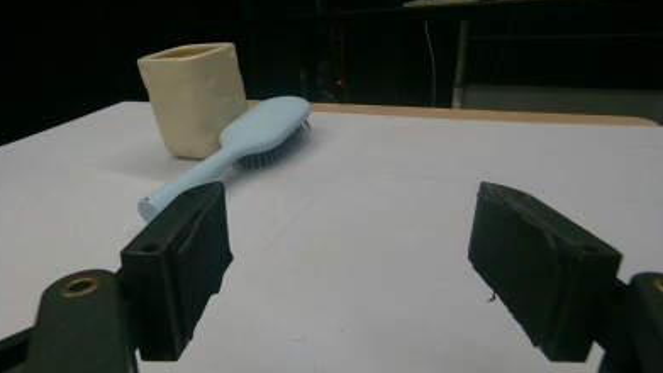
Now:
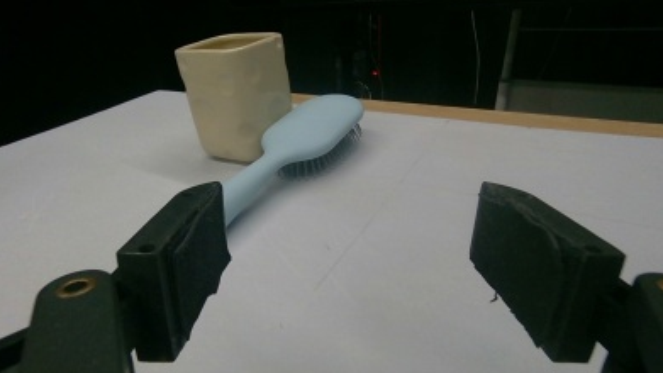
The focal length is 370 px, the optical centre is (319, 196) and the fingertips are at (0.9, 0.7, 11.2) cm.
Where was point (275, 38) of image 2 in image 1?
[228, 47]
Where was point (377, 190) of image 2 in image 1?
[321, 175]
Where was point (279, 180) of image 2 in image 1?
[235, 171]
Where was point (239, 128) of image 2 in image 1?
[199, 127]
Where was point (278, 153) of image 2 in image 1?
[234, 147]
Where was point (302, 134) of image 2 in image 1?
[255, 131]
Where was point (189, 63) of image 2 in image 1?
[150, 71]
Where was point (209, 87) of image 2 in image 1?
[169, 91]
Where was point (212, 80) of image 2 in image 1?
[172, 85]
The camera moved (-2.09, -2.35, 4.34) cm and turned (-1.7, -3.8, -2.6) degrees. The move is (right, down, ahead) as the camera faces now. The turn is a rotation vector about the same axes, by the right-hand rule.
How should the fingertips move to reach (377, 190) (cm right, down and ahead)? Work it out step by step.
Same point in image 1: (321, 175)
Lens distortion: small
Corrected for the turn = (321, 175) rotated by (1.7, 3.8, 2.6) degrees = (347, 165)
Shift in x = 347 - 377 = -30 px
Pixels from centre = 347 - 319 = 28 px
Depth = (focal length × move right - pixels from centre × move ahead) / shift = (370 × (-2.09) - 28 × 4.34) / (-30) = (-773.3 - 121.52) / (-30) = -894.82 / (-30) = 29.8 cm
Right of the camera = (x - centre x) × depth / focal length = (377 - 319) × 29.8 / 370 = 4.7 cm
Down from the camera = (y - centre y) × depth / focal length = (190 - 196) × 29.8 / 370 = -0.5 cm
From the fingertips = (right, down, depth) - fingertips = (4.7, -0.5, 29.8) - (0.9, 0.7, 11.2) = (3.8, -1.2, 18.6) cm
Is that point where the fingertips would close? no
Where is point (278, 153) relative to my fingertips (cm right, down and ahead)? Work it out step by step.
Same point in image 1: (234, 147)
Lens distortion: small
Corrected for the turn = (234, 147) rotated by (1.7, 3.8, 2.6) degrees = (262, 133)
Shift in y = 133 - 153 = -20 px
Pixels from centre = 133 - 196 = -63 px
Depth = (focal length × move down - pixels from centre × move ahead) / shift = (370 × (-2.35) - (-63) × 4.34) / (-20) = (-869.5 - (-273.42)) / (-20) = -596.08 / (-20) = 29.8 cm
Right of the camera = (x - centre x) × depth / focal length = (278 - 319) × 29.8 / 370 = -3.3 cm
Down from the camera = (y - centre y) × depth / focal length = (153 - 196) × 29.8 / 370 = -3.5 cm
From the fingertips = (right, down, depth) - fingertips = (-3.3, -3.5, 29.8) - (0.9, 0.7, 11.2) = (-4.2, -4.2, 18.6) cm
Is that point where the fingertips would close? no
